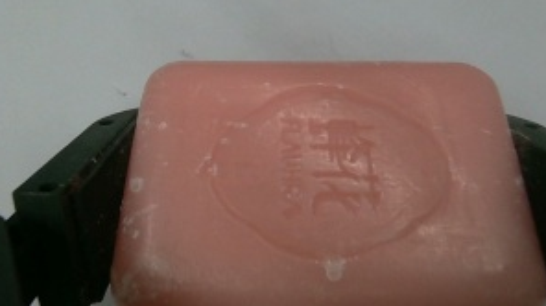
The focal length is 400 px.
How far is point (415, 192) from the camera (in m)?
0.07
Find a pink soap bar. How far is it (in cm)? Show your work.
Pixel: (325, 211)
Edge pixels: (124, 195), (524, 195)
Size in pixels = 524 - 124 = 400 px
Physical size ~ 7.3 cm
Depth = focal length * physical size / size in pixels = 400 * 7.3 / 400 = 7.3 cm
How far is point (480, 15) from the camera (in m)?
0.13
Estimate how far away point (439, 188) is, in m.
0.07
